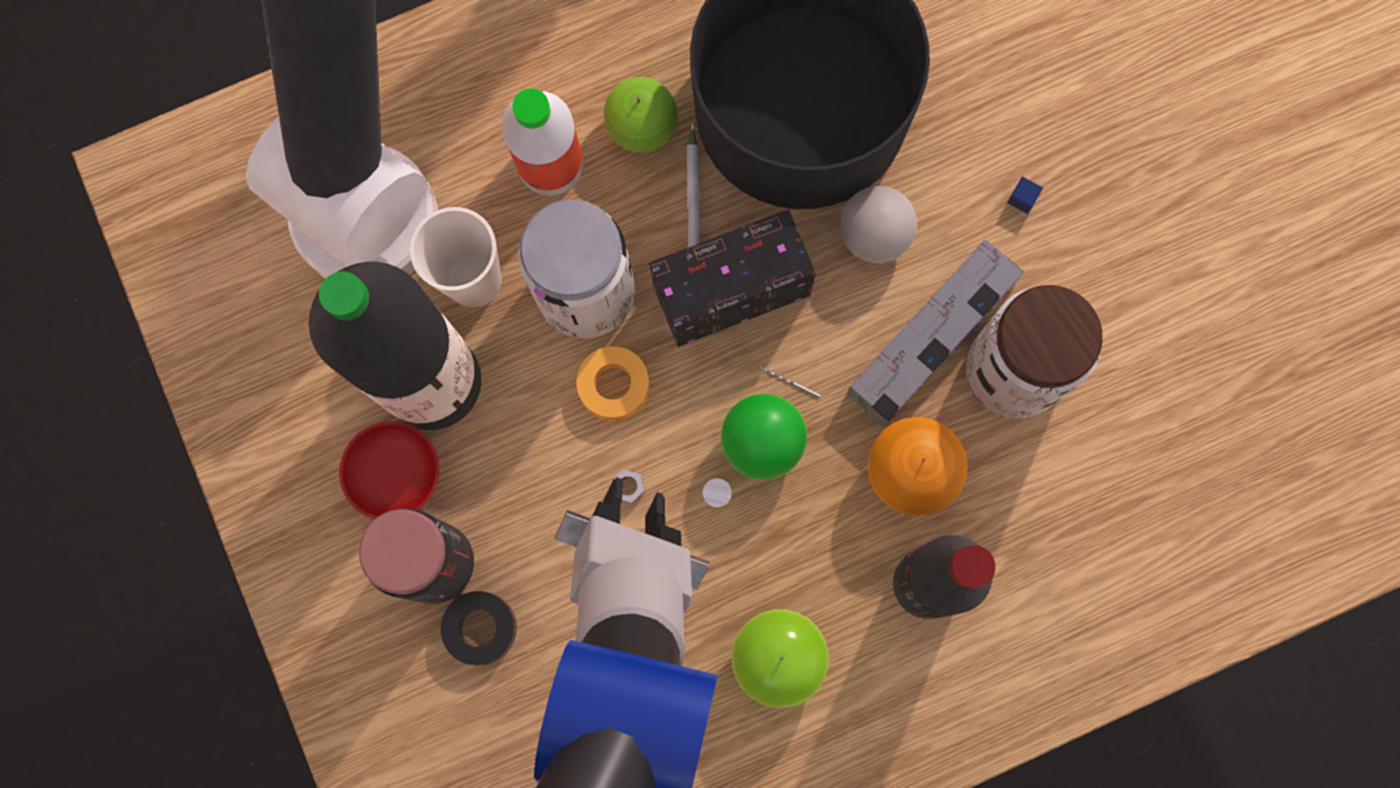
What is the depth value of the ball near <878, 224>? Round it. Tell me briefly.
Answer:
About 1.2 metres.
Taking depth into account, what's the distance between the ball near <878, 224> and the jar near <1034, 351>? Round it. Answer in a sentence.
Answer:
The distance is about 0.2 metres.
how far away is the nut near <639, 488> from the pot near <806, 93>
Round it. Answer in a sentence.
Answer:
I get 0.4 metres.
